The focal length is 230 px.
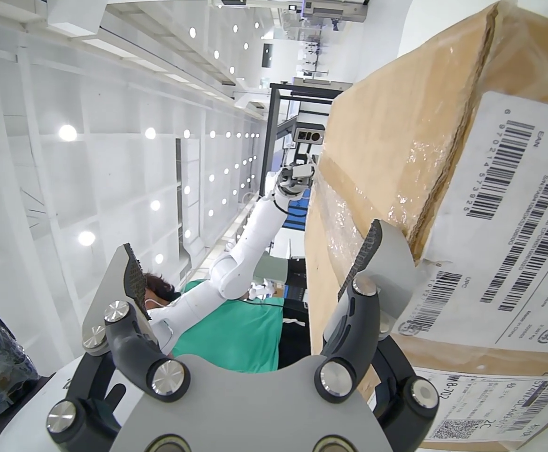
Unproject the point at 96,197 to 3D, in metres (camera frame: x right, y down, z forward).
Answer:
(-2.854, -0.441, 3.434)

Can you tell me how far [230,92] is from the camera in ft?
21.30

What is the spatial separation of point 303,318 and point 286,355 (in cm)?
15.0

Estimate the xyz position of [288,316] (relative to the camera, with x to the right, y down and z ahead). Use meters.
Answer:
(0.041, 0.376, 0.923)

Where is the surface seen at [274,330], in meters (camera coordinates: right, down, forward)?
(-0.013, 0.404, 0.860)

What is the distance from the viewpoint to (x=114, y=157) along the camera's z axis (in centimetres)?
363.7

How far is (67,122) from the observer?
284.8 cm

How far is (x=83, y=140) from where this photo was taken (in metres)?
3.10

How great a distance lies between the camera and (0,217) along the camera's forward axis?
2.09 meters

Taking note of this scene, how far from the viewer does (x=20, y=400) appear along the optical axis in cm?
36.1

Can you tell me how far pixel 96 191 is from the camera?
3403 millimetres

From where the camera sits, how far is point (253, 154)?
7587mm

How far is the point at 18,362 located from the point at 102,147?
4.05m

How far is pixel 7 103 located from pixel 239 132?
18.673 feet

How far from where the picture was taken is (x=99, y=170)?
3.41 metres
